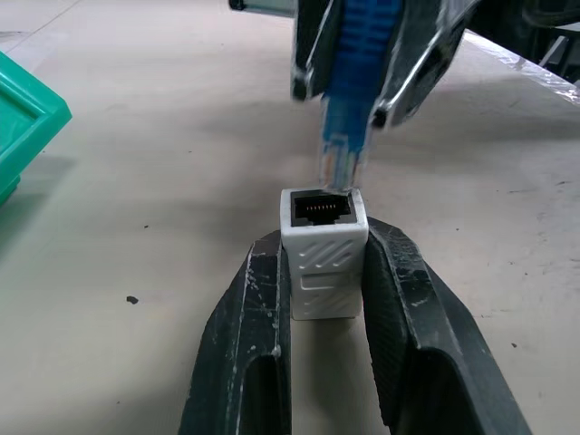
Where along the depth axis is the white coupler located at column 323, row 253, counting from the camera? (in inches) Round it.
~3 in.
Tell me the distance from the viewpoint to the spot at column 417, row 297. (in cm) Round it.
~6 cm.
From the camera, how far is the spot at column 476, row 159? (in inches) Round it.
~6 in.
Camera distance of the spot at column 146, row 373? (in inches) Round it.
~3 in.
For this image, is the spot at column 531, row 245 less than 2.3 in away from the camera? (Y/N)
N.
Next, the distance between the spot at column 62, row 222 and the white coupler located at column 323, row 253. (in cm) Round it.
~10 cm.
